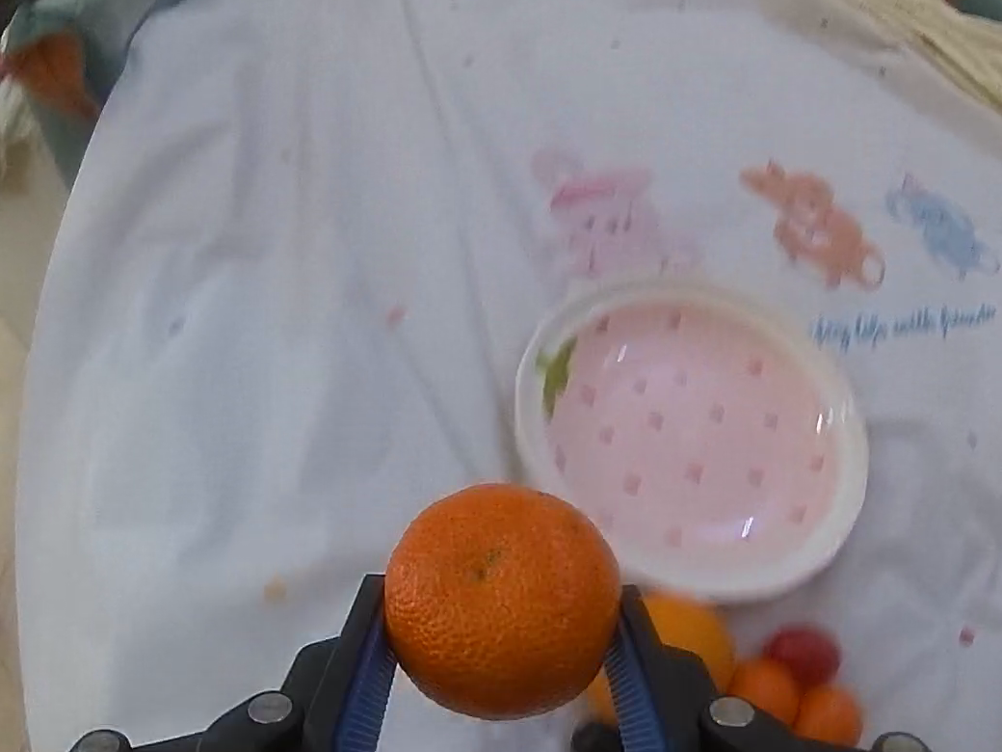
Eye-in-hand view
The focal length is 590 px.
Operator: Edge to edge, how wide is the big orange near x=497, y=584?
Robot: 1.6 in or so.
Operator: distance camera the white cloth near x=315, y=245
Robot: Looks like 13.8 in.
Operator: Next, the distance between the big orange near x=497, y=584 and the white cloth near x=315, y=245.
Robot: I get 12.5 in.
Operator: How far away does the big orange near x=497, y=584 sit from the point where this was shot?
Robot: 3.8 in or so.
